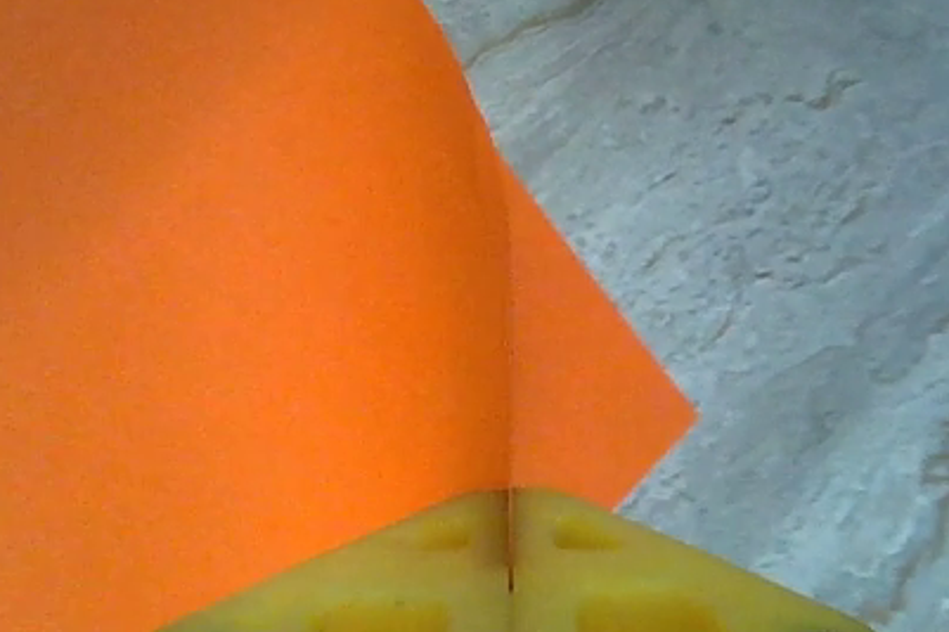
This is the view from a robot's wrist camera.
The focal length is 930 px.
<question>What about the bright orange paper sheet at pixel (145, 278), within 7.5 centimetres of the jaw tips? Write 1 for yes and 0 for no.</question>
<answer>1</answer>
